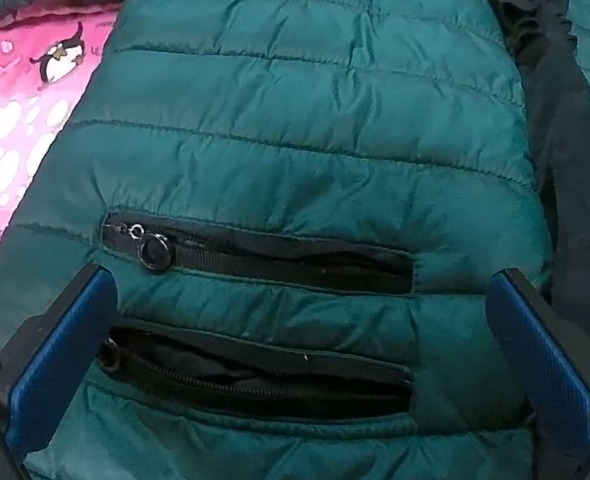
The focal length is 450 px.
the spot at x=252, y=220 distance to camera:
16.1 cm
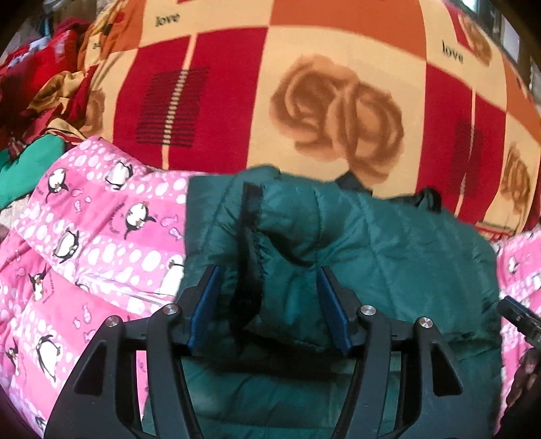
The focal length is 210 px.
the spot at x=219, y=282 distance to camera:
11.0 cm
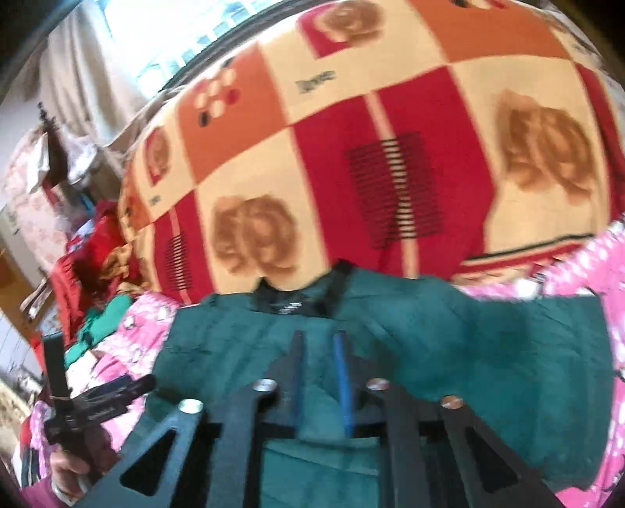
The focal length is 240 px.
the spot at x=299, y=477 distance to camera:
16.7 cm
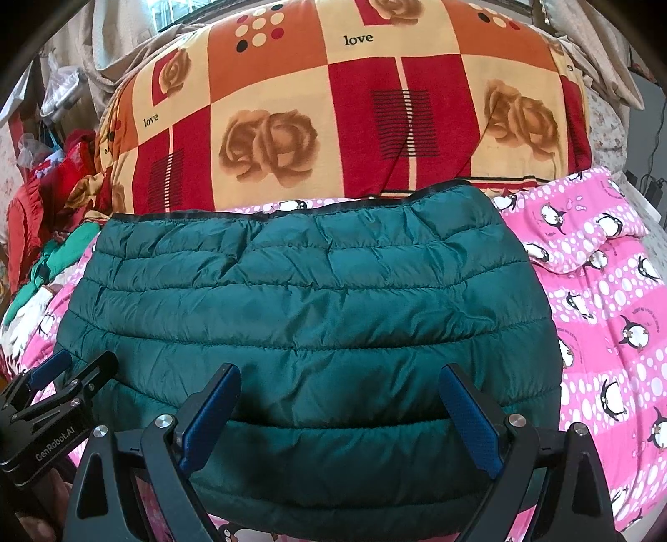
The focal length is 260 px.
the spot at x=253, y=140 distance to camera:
40.8 cm
